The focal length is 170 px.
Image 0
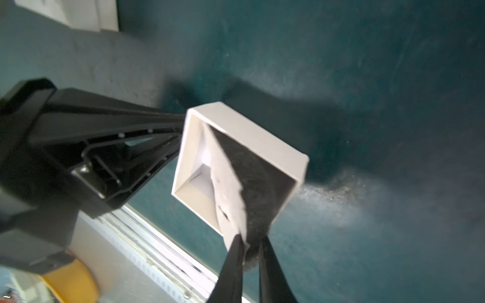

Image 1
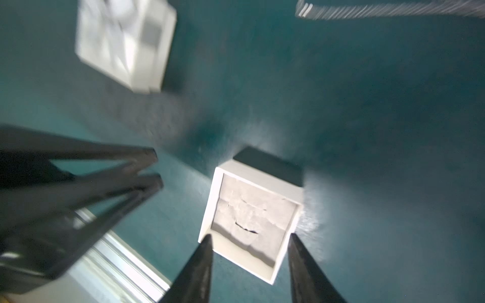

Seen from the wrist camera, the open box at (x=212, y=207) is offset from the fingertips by 3.3 cm to the left.
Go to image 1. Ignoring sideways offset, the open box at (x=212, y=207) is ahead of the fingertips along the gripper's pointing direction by 5.6 cm.
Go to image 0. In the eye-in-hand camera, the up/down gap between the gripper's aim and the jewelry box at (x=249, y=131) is 4.9 cm up.
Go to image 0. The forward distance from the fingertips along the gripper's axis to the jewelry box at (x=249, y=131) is 3.8 cm.
